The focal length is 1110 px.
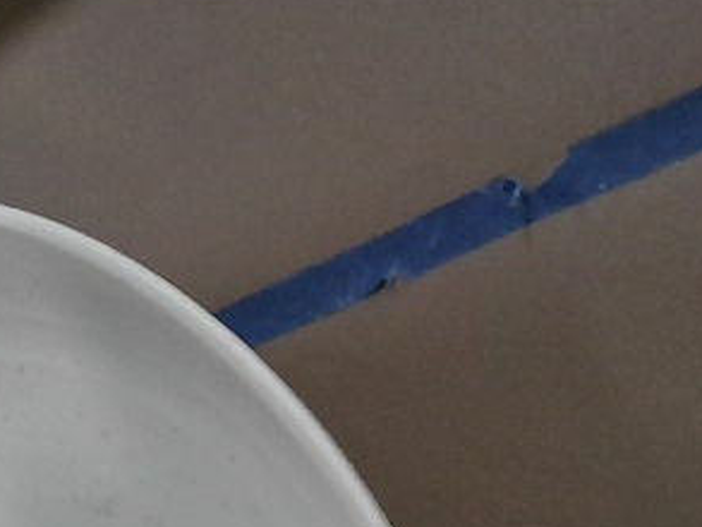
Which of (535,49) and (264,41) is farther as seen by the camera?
(264,41)

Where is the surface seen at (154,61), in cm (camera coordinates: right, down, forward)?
(-3.8, -3.9, 21.9)

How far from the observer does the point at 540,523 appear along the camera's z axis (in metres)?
0.187

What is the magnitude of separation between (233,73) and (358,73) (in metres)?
0.026

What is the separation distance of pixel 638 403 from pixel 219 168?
9.0cm

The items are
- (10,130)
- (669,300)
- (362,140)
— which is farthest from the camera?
(10,130)

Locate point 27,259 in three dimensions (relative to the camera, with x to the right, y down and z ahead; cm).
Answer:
(-5.5, -0.1, 19.1)

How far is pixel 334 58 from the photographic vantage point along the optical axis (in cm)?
20.3

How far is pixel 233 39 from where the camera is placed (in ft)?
0.693

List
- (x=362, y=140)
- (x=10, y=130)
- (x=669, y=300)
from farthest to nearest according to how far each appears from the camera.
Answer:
(x=10, y=130), (x=362, y=140), (x=669, y=300)

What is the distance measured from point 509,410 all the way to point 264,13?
0.282ft

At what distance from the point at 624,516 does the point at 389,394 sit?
0.046 metres

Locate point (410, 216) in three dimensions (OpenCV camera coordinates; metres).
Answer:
(0.011, -0.008, 0.197)

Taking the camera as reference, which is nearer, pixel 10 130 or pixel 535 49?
pixel 535 49

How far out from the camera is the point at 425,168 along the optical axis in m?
0.196

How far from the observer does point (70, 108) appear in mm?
228

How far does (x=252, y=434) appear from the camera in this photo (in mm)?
181

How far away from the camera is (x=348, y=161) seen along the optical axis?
202mm

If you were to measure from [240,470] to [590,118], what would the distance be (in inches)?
3.25

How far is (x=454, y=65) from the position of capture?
0.193 m

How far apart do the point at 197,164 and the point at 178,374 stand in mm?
47

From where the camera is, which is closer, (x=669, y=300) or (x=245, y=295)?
(x=669, y=300)

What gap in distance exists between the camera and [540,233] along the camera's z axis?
187mm
